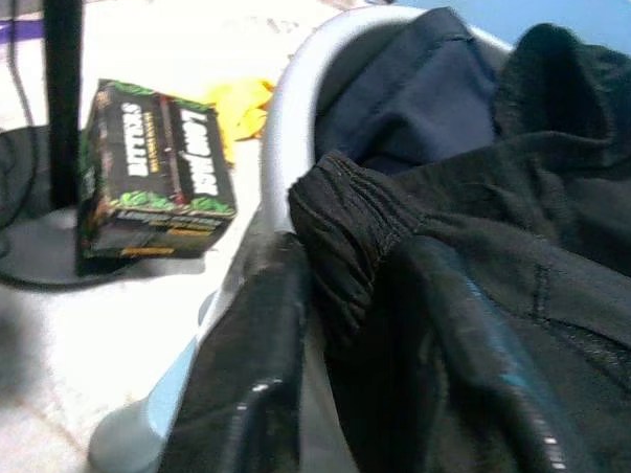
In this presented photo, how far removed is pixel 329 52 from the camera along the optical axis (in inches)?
6.76

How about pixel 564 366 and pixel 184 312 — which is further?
pixel 184 312

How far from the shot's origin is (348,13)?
200 mm

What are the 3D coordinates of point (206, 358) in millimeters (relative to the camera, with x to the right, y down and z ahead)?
(-16, 18, 62)

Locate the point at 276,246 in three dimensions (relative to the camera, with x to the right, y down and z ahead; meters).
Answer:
(-0.008, 0.002, 0.092)

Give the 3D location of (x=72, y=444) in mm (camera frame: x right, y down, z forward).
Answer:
(-335, 287, 582)

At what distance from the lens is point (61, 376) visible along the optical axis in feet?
2.01

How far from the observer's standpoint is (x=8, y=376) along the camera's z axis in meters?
0.58

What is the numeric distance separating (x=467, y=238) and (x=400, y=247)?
26 millimetres

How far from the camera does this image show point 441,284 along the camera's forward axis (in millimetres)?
71

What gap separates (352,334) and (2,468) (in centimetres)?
66.2

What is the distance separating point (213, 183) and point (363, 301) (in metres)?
0.63

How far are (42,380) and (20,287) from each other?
14.5 centimetres

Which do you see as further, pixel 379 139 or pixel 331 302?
pixel 379 139

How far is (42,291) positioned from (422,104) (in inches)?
26.11

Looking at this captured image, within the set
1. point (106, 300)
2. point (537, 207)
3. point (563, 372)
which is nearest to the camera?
point (563, 372)

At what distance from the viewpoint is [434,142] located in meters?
0.20

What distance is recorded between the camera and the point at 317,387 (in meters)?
0.09

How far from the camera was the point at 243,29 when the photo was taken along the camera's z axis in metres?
1.17

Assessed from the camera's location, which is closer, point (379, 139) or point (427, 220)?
point (427, 220)

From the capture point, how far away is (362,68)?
224 millimetres

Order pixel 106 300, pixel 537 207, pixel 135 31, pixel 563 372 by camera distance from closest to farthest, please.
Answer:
pixel 563 372 → pixel 537 207 → pixel 106 300 → pixel 135 31

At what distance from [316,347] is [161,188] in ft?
1.93
